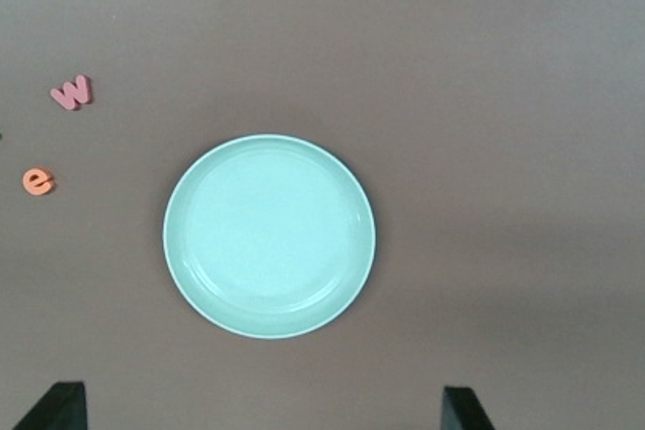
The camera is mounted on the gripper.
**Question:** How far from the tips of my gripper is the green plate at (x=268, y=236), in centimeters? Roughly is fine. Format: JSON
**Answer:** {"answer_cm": 42}

